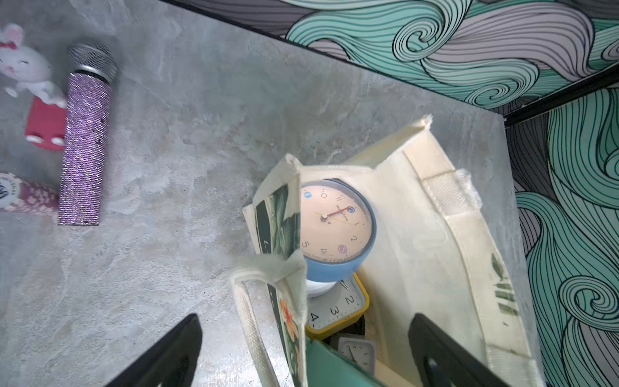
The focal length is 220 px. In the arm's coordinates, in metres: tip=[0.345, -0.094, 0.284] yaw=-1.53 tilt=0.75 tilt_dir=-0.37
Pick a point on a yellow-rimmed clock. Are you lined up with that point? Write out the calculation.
Yellow-rimmed clock: at (338, 307)
Going straight down, the gripper lands at: (246, 266)
Offset right in the image ≈ 0.112 m
Offset up in the image ≈ -0.046 m
Image right, in the arm's axes = (cos(yaw), sin(yaw)) = (cos(-1.53), sin(-1.53)) = (0.041, -0.999)
Image up, in the arm's axes = (-sin(yaw), cos(yaw)) = (0.999, 0.041)
Move = offset right × image right + offset up × image up = 0.112 × (0.041, -0.999) + (-0.046) × (0.999, 0.041) = (-0.041, -0.114) m
New position = tip + move = (0.345, -0.094) + (-0.041, -0.114) = (0.304, -0.208) m
Length of the move = √((-0.041)² + (-0.114)²) = 0.121 m
Lined up (within 0.02 m)? 0.121 ≥ 0.02, so no
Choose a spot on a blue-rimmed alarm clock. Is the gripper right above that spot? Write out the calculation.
Blue-rimmed alarm clock: at (335, 224)
Going straight down, the gripper lands at: (246, 266)
Offset right in the image ≈ 0.083 m
Offset up in the image ≈ 0.052 m
Image right, in the arm's axes = (cos(yaw), sin(yaw)) = (cos(-1.53), sin(-1.53)) = (0.041, -0.999)
Image up, in the arm's axes = (-sin(yaw), cos(yaw)) = (0.999, 0.041)
Move = offset right × image right + offset up × image up = 0.083 × (0.041, -0.999) + 0.052 × (0.999, 0.041) = (0.055, -0.081) m
New position = tip + move = (0.345, -0.094) + (0.055, -0.081) = (0.400, -0.175) m
Length of the move = √(0.055² + (-0.081)²) = 0.098 m
Lined up (within 0.02 m)? 0.098 ≥ 0.02, so no
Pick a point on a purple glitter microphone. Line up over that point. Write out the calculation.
Purple glitter microphone: at (83, 147)
Going straight down, the gripper lands at: (246, 266)
Offset right in the image ≈ -0.215 m
Offset up in the image ≈ 0.149 m
Image right, in the arm's axes = (cos(yaw), sin(yaw)) = (cos(-1.53), sin(-1.53)) = (0.041, -0.999)
Image up, in the arm's axes = (-sin(yaw), cos(yaw)) = (0.999, 0.041)
Move = offset right × image right + offset up × image up = -0.215 × (0.041, -0.999) + 0.149 × (0.999, 0.041) = (0.140, 0.221) m
New position = tip + move = (0.345, -0.094) + (0.140, 0.221) = (0.485, 0.127) m
Length of the move = √(0.140² + 0.221²) = 0.262 m
Lined up already (within 0.02 m)? 0.262 ≥ 0.02, so no
